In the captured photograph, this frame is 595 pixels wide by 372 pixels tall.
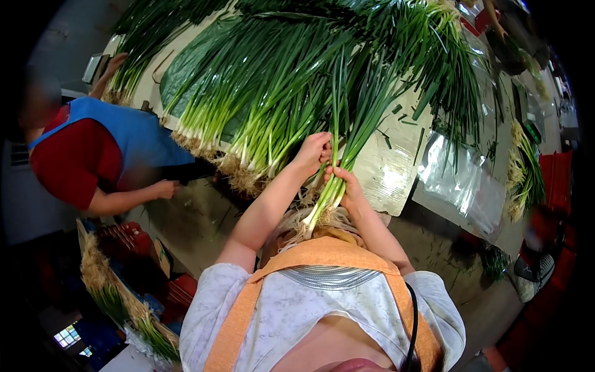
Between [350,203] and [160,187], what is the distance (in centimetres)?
68.6

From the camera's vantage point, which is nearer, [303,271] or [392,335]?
[392,335]

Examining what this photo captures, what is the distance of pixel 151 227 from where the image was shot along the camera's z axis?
1658mm

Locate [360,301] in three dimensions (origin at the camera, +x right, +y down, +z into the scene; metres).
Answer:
(0.089, 0.152, 0.205)

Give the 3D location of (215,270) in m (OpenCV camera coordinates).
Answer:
(-0.131, 0.144, 0.281)

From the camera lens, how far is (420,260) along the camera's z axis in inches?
50.67

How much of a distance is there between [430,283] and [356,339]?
7.45 inches

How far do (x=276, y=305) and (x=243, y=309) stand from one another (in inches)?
1.67

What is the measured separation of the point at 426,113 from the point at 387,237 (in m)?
0.471

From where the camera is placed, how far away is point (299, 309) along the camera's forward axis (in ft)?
0.666

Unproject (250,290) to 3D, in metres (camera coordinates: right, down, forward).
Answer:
(-0.059, 0.148, 0.235)

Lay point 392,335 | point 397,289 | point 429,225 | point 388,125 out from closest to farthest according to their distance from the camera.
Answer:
point 392,335, point 397,289, point 388,125, point 429,225

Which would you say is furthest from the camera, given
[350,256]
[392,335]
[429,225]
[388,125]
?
[429,225]

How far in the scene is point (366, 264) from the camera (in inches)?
9.41

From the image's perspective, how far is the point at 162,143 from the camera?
27.39 inches

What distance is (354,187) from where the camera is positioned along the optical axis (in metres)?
0.409

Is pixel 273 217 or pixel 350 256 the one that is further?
pixel 273 217

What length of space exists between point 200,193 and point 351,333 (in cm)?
161.8

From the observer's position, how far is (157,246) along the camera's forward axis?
1.665 meters

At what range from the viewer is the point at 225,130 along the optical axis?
2.031ft

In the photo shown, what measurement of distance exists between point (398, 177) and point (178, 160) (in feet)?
3.098

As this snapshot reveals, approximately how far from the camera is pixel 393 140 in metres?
0.555

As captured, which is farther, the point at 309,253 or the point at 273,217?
the point at 273,217
